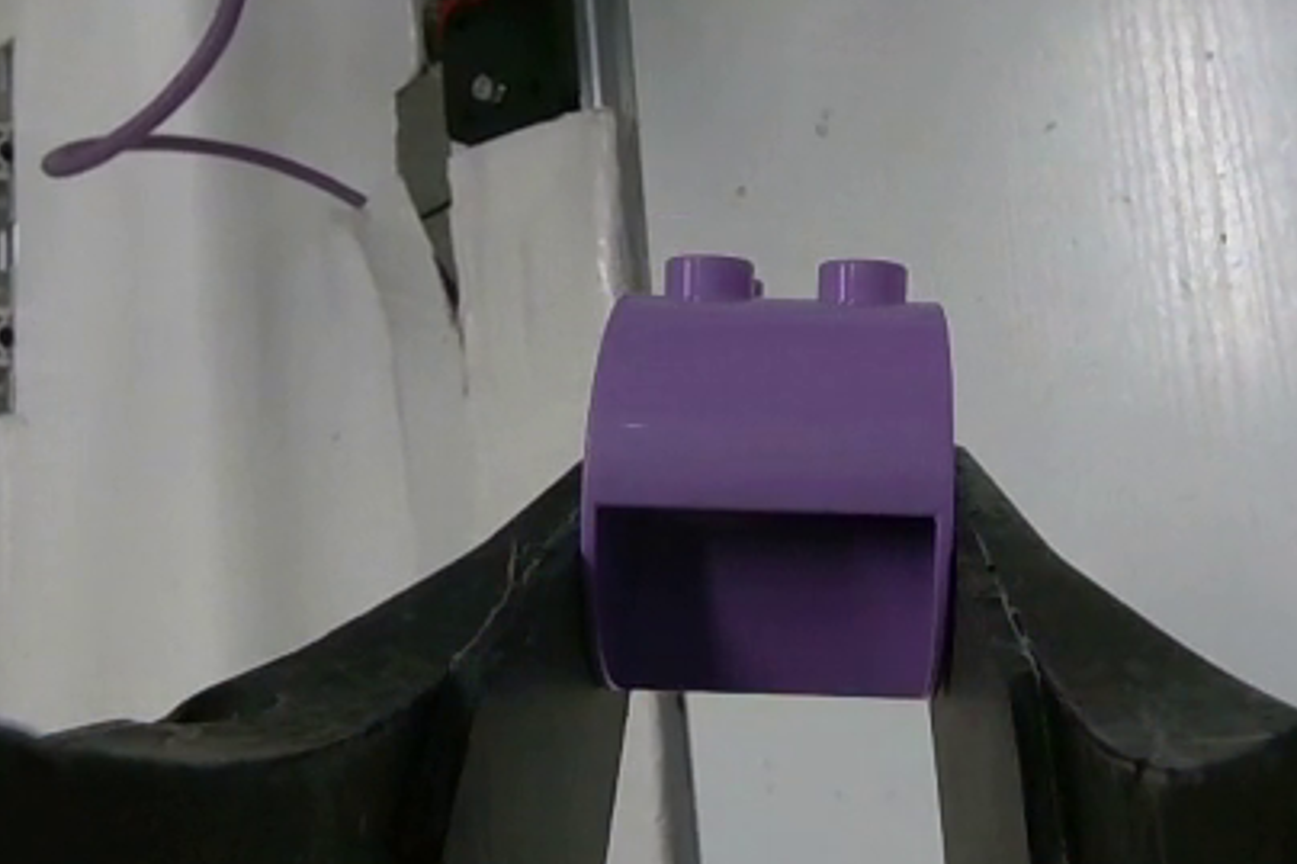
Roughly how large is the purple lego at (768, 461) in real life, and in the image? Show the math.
True size ≈ 3.6 cm
Endpoints: (763, 690), (772, 299)
Size in the image = √((772 - 763)² + (690 - 299)²) = 391 px
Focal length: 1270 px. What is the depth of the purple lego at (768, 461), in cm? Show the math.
Distance from the camera = focal length × true size / size in the image = 1270 × 3.6 / 391 = 11.7 cm
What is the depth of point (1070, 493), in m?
0.36
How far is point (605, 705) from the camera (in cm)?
12.0
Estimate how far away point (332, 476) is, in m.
0.58
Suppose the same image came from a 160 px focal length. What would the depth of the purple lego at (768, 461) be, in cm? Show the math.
Distance from the camera = focal length × true size / size in the image = 160 × 3.6 / 391 = 1.5 cm
